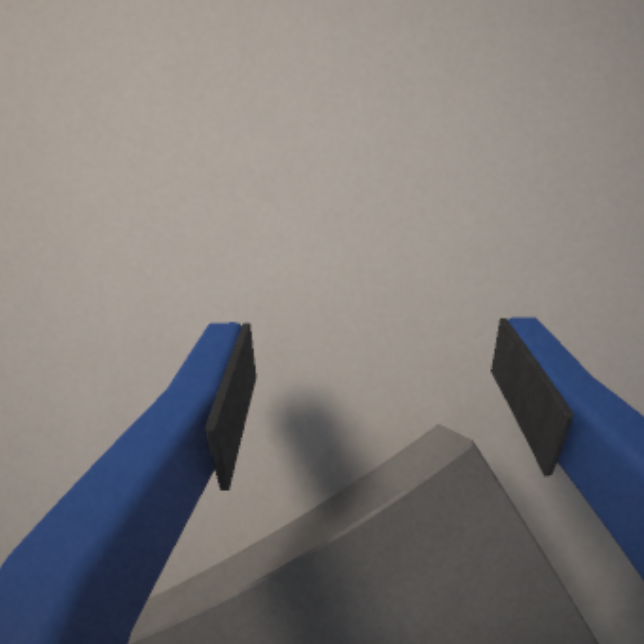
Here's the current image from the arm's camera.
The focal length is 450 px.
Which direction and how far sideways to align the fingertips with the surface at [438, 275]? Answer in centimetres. Right 2.1 cm.
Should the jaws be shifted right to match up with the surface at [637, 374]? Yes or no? Yes.
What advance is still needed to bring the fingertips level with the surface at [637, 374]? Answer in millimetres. 15 mm.
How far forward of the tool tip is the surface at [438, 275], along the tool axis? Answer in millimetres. 30 mm.
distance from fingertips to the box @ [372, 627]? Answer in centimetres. 6.8 cm.
